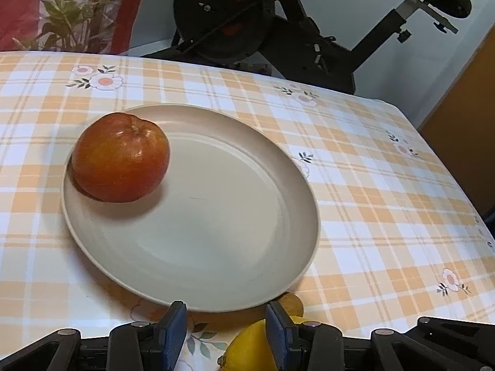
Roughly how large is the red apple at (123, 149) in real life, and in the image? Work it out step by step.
Real span: about 6.2 cm
Opposite edges: (103, 202), (137, 116)
Span in the image = sqrt((137 - 103)^2 + (202 - 116)^2) = 92 px
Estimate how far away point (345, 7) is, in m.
1.088
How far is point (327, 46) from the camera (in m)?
0.922
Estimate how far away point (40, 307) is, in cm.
17.9
